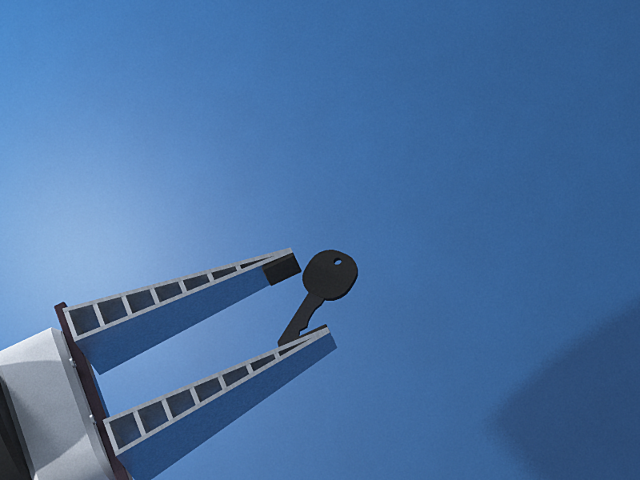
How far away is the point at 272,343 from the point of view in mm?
1194

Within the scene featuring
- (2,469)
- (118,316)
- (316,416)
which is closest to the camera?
(2,469)

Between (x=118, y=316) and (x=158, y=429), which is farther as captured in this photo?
(x=118, y=316)

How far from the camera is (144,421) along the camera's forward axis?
836 millimetres

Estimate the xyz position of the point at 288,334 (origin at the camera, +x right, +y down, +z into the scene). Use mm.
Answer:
(-15, 46, 850)

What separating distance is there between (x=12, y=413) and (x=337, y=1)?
523mm

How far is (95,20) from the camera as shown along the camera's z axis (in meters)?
1.345

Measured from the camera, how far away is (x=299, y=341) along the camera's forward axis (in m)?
0.836

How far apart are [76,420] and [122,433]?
2.3 centimetres

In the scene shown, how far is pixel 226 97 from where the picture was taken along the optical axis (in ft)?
4.192

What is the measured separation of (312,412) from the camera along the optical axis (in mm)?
1165

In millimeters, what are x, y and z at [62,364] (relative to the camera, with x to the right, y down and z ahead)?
(-125, 60, 852)

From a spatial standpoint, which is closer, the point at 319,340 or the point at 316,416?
the point at 319,340

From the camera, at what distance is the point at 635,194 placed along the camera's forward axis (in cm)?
114.0

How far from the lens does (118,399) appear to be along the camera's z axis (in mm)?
1220

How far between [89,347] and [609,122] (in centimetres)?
44.8

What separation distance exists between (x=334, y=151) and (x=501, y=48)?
0.444ft

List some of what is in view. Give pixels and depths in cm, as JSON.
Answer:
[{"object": "key", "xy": [321, 288], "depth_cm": 85.8}]
